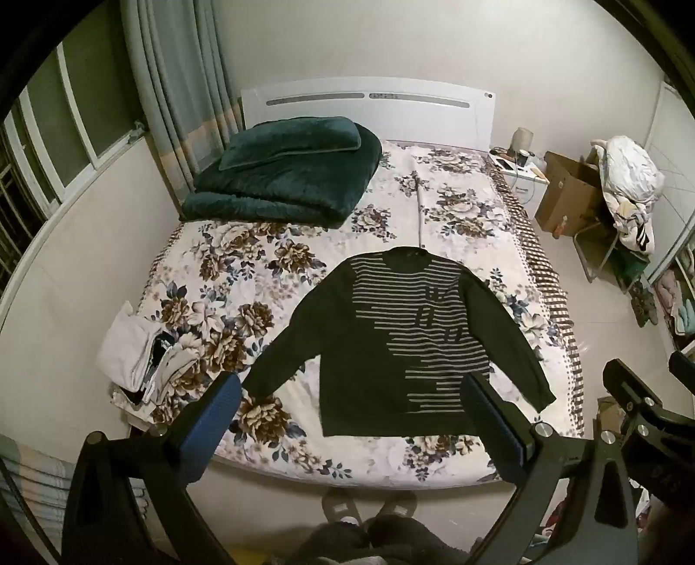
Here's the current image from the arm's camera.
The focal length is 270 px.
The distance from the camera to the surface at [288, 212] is 95.2 cm.
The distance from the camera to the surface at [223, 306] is 77.6 cm.
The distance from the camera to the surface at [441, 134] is 141.6 cm.
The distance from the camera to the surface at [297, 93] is 131.8 cm.
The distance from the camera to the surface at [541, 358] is 61.8 cm.
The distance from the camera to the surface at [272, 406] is 61.9 cm.
